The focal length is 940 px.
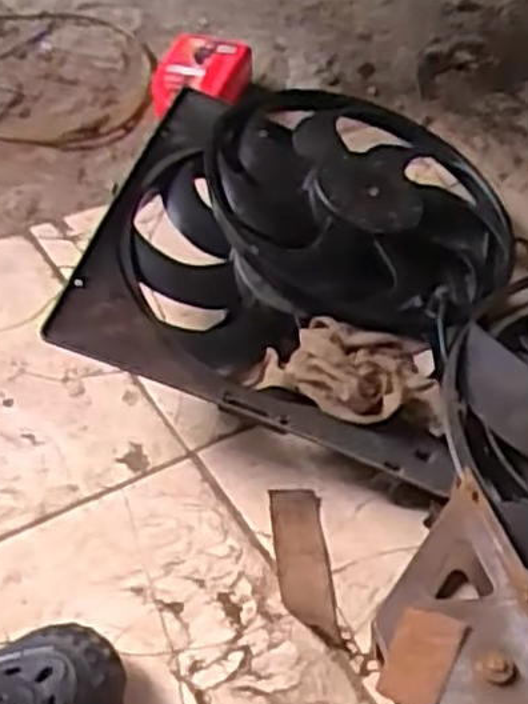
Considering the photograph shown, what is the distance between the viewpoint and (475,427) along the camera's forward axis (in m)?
0.896

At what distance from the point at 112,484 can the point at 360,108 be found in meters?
0.563

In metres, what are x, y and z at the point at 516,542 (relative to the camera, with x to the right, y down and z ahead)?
(0.219, 0.165, 0.803)

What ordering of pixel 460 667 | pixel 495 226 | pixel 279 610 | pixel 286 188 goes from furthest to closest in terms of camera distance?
1. pixel 495 226
2. pixel 286 188
3. pixel 279 610
4. pixel 460 667

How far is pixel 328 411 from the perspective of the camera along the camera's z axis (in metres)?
0.900

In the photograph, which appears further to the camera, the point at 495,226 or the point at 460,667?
the point at 495,226

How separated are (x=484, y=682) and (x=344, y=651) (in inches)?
5.08

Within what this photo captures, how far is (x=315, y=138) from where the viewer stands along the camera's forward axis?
1.071m

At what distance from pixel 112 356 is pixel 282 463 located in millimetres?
205

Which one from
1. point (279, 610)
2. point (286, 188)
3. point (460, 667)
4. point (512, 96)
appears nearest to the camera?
point (460, 667)

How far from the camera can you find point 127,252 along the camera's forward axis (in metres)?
0.946

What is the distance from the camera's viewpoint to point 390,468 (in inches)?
34.42

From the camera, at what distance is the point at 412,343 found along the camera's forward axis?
1035 mm

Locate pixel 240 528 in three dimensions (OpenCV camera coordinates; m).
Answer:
(-0.021, 0.164, 0.872)

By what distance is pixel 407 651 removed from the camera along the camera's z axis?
750 millimetres

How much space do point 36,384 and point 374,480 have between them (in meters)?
0.344

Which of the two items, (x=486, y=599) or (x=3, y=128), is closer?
(x=486, y=599)

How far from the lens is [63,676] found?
0.708 meters

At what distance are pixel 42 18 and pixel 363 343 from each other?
69.3cm

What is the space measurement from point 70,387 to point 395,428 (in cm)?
32.3

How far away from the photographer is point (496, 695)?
28.30 inches

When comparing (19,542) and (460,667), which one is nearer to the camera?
(460,667)

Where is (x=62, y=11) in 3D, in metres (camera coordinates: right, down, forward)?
(-0.271, -0.458, 1.308)
